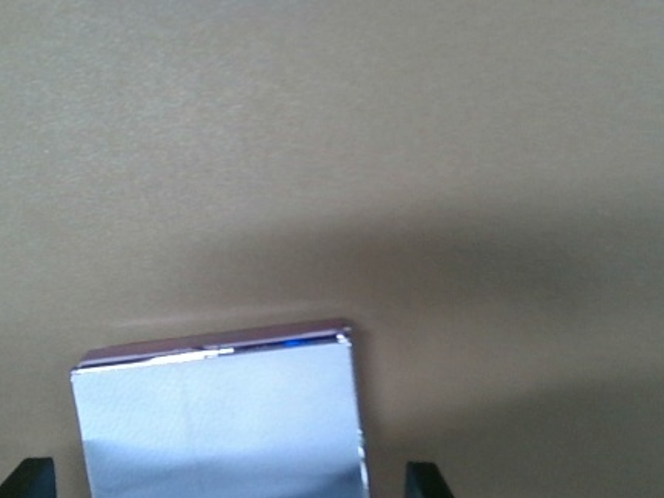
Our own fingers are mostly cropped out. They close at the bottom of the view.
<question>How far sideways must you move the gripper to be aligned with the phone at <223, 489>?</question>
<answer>left 0.3 cm</answer>
